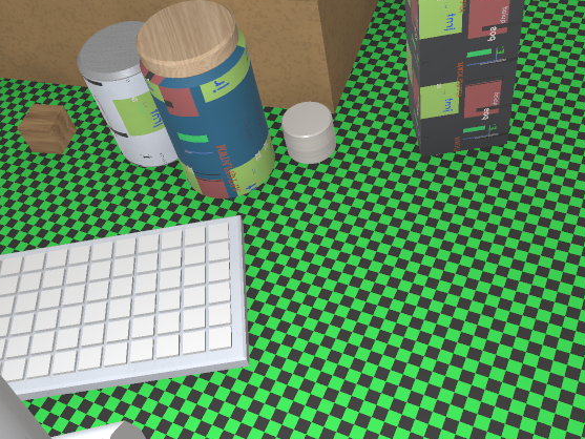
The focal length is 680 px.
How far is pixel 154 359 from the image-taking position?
482 mm

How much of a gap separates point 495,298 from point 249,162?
0.717ft

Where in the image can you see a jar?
(207,97)

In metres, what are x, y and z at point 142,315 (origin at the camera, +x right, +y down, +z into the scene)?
(-0.111, 0.071, 0.506)

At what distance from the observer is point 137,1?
0.59 meters

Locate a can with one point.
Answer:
(125,95)

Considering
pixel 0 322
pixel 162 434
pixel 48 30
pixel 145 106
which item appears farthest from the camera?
pixel 48 30

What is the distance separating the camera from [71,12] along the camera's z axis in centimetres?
62.8

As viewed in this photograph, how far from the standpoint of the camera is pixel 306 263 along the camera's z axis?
0.53m

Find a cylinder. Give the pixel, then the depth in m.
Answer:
(309, 132), 0.567 m

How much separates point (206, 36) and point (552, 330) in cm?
31.5

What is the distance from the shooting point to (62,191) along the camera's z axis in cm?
62.1

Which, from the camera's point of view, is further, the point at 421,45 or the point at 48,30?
the point at 48,30

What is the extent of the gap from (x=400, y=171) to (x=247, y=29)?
177mm

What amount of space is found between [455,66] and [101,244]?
1.015 feet

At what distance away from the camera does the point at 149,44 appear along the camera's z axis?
1.591 ft

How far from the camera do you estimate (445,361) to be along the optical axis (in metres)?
0.46

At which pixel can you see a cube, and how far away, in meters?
(47, 128), 0.627 meters

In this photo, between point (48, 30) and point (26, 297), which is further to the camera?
point (48, 30)

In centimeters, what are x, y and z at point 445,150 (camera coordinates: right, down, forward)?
(12.9, -5.8, 57.2)

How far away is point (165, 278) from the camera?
521 millimetres
